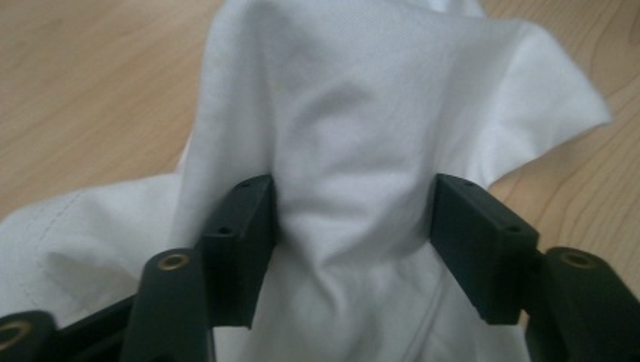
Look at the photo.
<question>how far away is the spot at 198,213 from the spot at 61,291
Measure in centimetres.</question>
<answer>5.8 cm</answer>
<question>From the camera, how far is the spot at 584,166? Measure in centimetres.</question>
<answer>12.6 cm</answer>
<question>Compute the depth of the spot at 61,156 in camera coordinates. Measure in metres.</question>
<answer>0.158 m</answer>
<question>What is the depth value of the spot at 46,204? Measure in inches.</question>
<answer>5.1 in</answer>
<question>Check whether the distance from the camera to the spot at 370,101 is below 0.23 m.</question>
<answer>Yes</answer>
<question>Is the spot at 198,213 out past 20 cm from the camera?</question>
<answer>No</answer>
